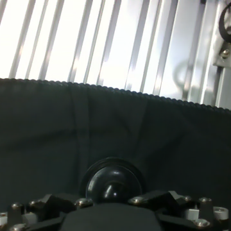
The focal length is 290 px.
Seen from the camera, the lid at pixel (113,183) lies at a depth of 241 millimetres.
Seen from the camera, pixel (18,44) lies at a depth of 399 millimetres.
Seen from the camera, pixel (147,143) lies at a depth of 381 millimetres.
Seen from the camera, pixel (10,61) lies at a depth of 395 millimetres.
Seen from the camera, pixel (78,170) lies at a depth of 375 millimetres.
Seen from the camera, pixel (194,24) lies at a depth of 408 millimetres.
